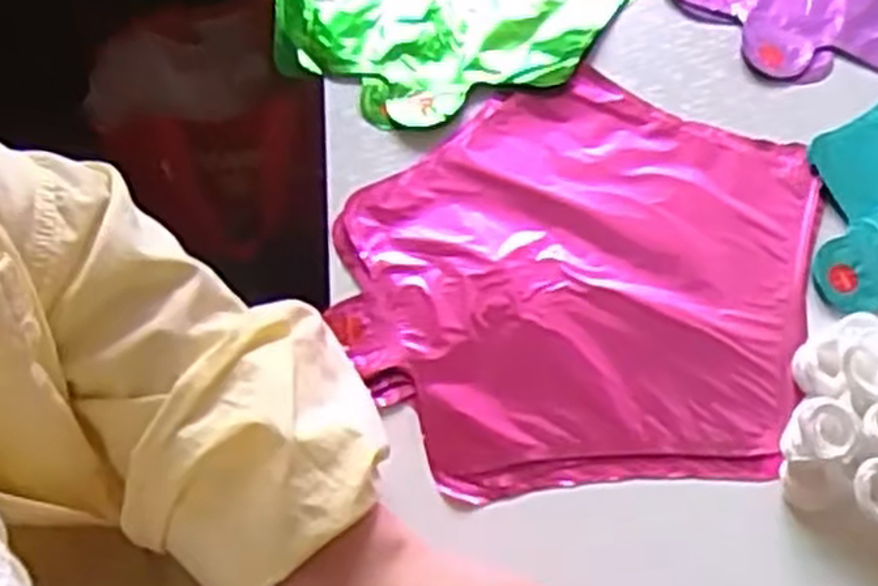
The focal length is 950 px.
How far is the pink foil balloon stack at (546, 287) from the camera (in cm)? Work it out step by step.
Edge pixels: (333, 231), (817, 231)
Actual size ≈ 25.2 cm
Size in pixels = 817 − 333 = 484 px
Depth = focal length × actual size / size in pixels = 950 × 25.2 / 484 = 49.5 cm
